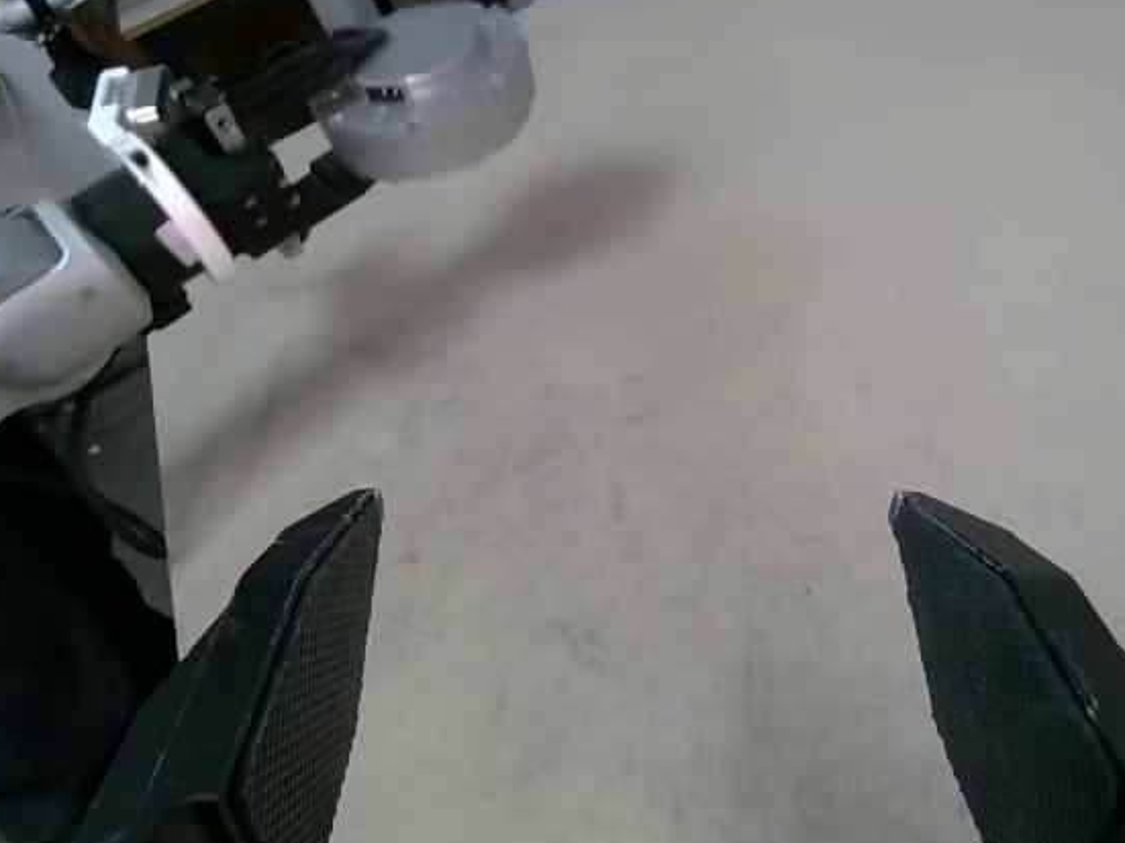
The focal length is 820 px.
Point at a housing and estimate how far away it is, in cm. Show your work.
Location: (421, 90)
Opposite edges: (312, 110), (532, 74)
Size in the image = √((532 - 312)² + (110 - 74)²) = 223 px
Real size ≈ 7.9 cm
Distance = focal length · real size / size in the image = 820 · 7.9 / 223 = 29.0 cm
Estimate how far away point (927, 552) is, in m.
0.09
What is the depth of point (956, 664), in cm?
8.7
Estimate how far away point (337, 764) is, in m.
0.08
